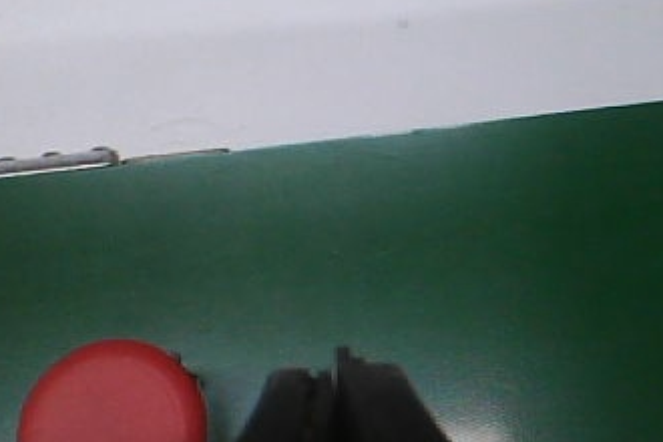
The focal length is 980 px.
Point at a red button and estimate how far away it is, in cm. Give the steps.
Location: (115, 412)
Edges: (19, 433), (205, 433)
Apparent size = 205 - 19 = 186 px
True size ~ 4.1 cm
Distance = focal length * true size / apparent size = 980 * 4.1 / 186 = 21.6 cm
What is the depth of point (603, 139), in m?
0.303
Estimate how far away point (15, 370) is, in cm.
27.6
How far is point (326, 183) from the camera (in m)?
0.295
